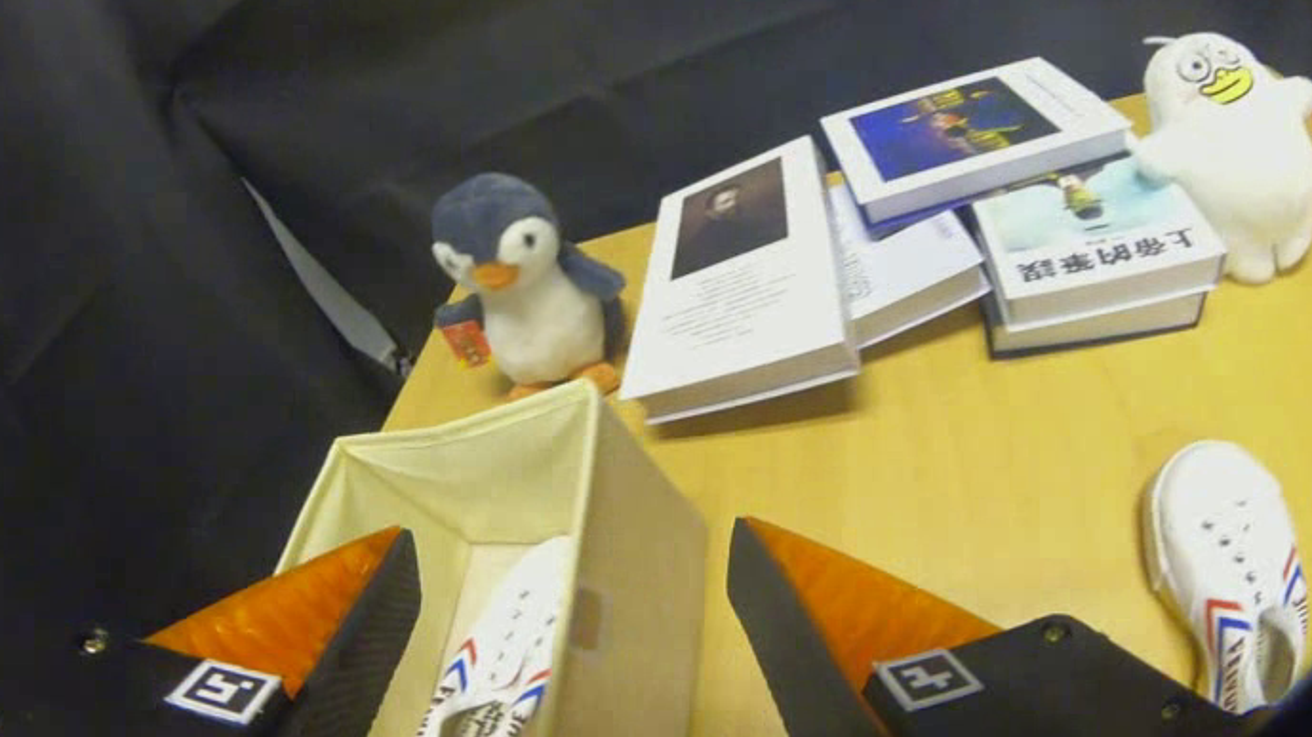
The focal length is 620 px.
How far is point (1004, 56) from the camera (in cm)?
56.0
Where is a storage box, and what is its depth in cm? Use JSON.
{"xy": [522, 475], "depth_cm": 35.0}
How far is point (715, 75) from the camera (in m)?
0.702
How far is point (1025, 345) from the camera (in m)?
0.348
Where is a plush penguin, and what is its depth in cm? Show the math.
Pixel: (539, 299)
Endpoints: (461, 284), (623, 284)
Span in pixels = 623 - 461 = 162 px
Physical span ~ 13.5 cm
Depth = focal length * physical span / span in pixels = 620 * 13.5 / 162 = 51.7 cm
